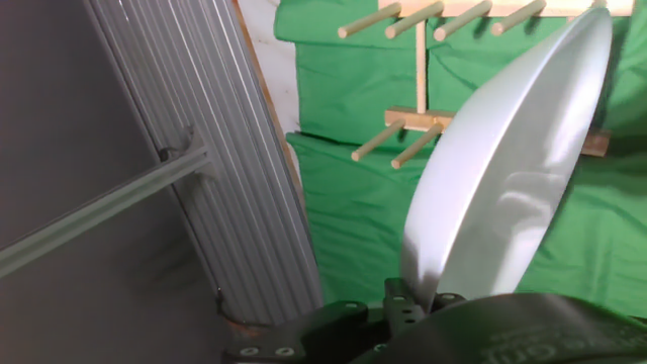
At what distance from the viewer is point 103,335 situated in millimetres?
817

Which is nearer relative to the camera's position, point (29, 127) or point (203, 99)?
point (203, 99)

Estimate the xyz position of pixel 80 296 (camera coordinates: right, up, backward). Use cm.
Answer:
(-42.7, -19.3, -78.6)

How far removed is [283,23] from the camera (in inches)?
19.59

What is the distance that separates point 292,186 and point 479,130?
434 mm

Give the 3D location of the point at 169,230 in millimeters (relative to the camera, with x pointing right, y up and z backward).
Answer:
(-239, -69, -682)

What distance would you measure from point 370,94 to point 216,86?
0.675 feet

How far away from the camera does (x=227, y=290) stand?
0.663 meters

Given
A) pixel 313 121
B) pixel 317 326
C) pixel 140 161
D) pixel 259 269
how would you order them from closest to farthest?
pixel 317 326, pixel 313 121, pixel 259 269, pixel 140 161

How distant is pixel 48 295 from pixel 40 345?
7.7cm

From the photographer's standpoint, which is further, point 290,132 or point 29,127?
point 29,127

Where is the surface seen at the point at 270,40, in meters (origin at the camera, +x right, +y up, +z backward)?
(-0.067, 0.161, -0.516)

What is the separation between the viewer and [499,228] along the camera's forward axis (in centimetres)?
23.1

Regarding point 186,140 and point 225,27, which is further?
point 186,140

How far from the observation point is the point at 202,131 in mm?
598

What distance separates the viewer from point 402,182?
493mm

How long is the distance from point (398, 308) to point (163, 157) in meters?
0.585

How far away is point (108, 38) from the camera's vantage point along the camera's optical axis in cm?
62.4

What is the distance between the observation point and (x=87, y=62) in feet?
2.143

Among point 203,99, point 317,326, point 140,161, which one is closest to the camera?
point 317,326

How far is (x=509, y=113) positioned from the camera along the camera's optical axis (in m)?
0.129

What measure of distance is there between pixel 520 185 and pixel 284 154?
0.360 m

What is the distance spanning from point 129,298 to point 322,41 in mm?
560
